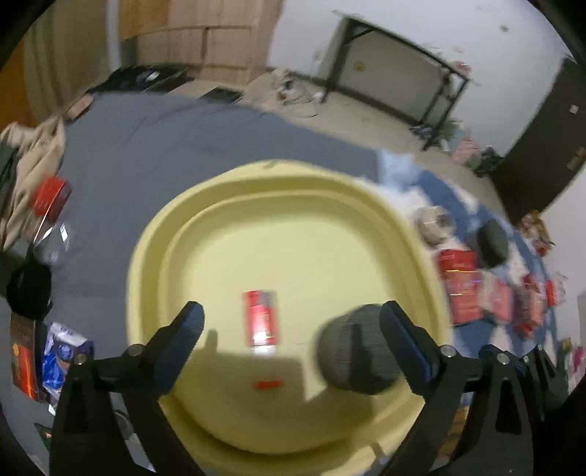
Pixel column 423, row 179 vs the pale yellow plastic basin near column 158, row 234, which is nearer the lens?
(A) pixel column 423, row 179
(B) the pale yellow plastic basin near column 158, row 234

B

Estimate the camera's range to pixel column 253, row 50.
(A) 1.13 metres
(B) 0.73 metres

A

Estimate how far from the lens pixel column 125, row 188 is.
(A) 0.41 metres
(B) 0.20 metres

B

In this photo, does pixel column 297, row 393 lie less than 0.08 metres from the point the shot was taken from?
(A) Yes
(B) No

B

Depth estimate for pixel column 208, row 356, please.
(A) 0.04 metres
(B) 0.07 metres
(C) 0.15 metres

C

